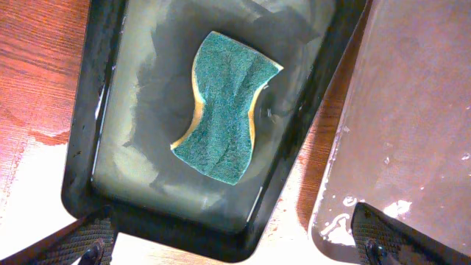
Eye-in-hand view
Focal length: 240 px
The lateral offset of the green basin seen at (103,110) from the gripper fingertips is 0.128 meters left.
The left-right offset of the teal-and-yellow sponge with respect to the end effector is 0.010 meters left.
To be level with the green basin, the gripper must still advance 0.145 meters.
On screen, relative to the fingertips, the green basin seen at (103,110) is higher.
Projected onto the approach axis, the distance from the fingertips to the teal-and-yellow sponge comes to 0.122 meters.
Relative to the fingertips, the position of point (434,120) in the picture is higher.
